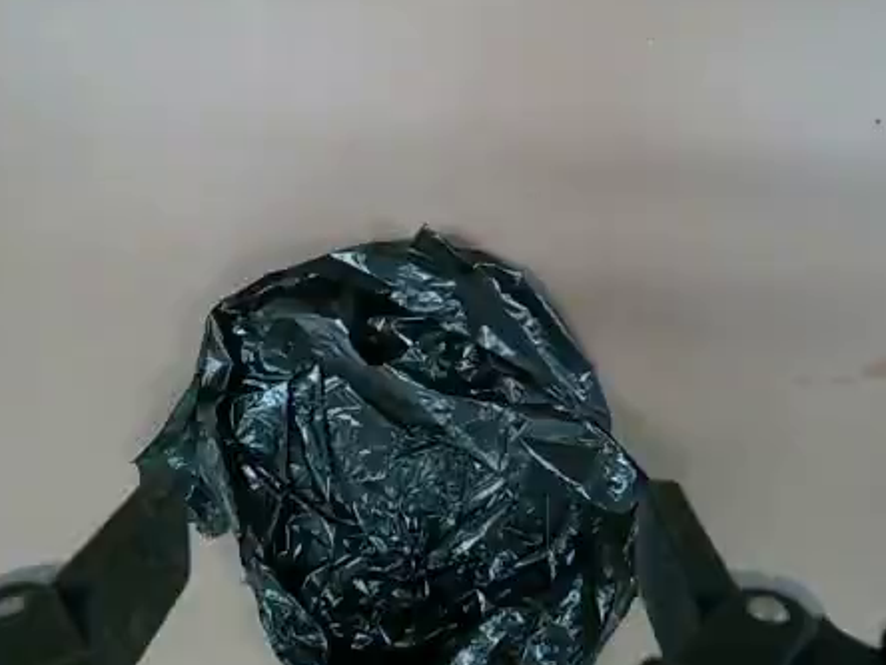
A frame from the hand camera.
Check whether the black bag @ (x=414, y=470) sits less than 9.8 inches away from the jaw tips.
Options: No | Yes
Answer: No
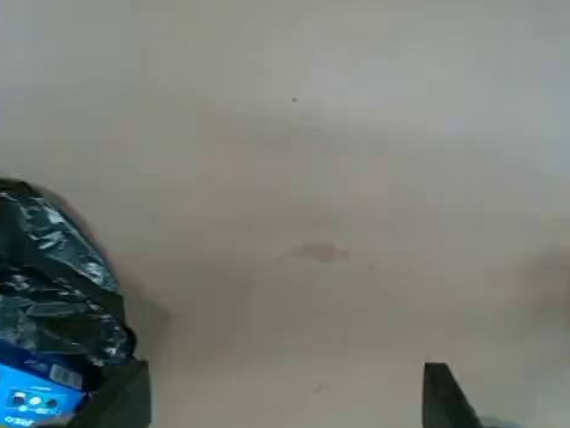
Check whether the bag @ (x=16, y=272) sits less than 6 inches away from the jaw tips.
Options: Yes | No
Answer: No
